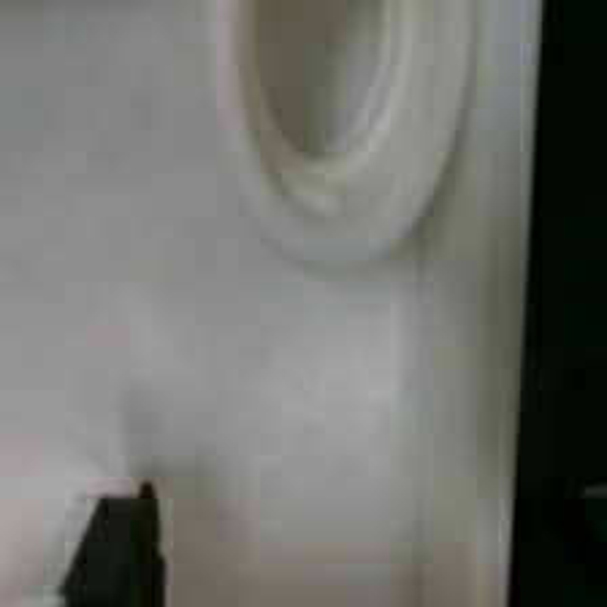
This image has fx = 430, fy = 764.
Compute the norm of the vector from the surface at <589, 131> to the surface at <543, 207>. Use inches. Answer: Around 0.4 in.
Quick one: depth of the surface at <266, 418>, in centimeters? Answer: 9.1 cm from the camera.
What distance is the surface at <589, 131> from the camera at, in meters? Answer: The camera is 0.078 m from the surface at <589, 131>.
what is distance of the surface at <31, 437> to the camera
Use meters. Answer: It's 0.087 m away.
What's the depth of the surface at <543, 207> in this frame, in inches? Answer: 3.1 in.
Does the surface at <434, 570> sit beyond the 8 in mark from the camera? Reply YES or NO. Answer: NO.
